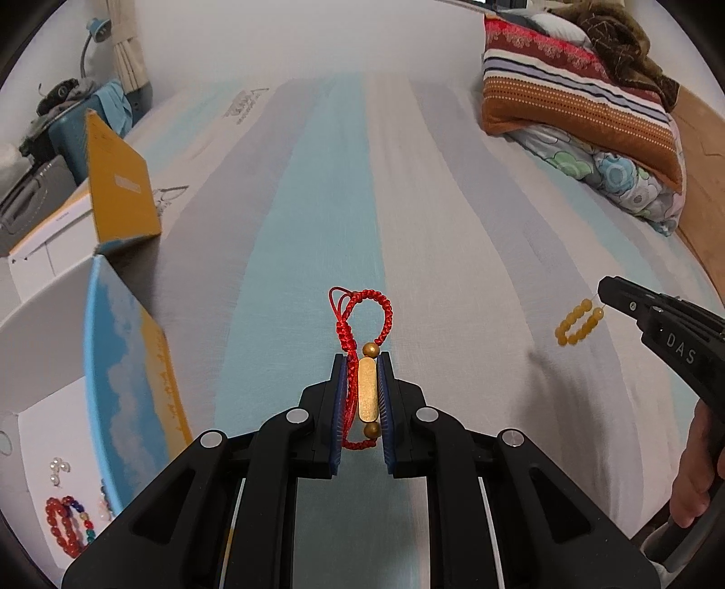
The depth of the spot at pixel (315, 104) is 63.3 centimetres.
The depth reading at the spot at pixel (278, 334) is 23.8 centimetres.
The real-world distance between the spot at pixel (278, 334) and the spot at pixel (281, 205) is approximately 20.3 centimetres.
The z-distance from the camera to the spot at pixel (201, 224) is 33.0 centimetres.
